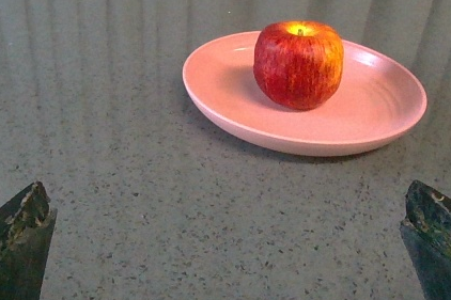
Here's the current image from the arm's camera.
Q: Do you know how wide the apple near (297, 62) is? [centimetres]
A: 6.8 centimetres
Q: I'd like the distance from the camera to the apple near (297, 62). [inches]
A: 12.4 inches
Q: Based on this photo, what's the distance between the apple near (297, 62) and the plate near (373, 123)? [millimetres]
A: 80 millimetres
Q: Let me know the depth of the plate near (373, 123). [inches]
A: 13.0 inches
